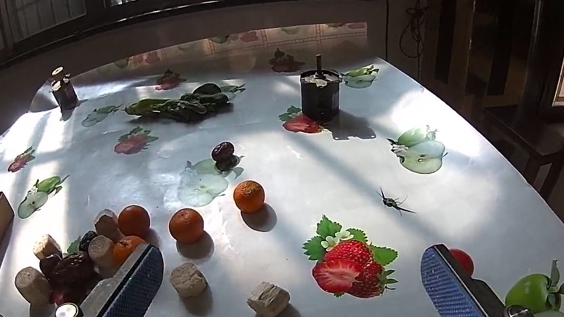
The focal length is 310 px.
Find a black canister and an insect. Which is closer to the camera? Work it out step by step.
Black canister: at (320, 83), depth ≈ 43.9 cm
Insect: at (388, 202), depth ≈ 29.9 cm
Comparison: 29.9 < 43.9
Closer to the camera: insect
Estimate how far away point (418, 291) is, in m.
0.212
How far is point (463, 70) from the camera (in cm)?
116.4
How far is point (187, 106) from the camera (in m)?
0.476
